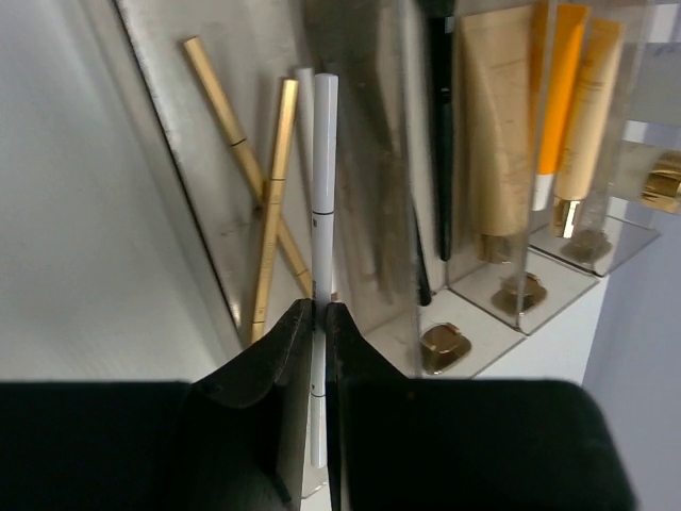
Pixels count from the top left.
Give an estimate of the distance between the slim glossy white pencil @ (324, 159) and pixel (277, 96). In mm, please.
Around 68 millimetres
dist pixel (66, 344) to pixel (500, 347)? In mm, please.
Around 223 millimetres
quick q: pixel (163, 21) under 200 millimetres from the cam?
Yes
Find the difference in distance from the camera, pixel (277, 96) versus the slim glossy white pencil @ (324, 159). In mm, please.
Around 51 millimetres
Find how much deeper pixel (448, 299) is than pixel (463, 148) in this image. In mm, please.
Around 48 millimetres
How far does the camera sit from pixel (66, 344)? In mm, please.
Around 167 millimetres
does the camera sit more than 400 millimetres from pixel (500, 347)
No
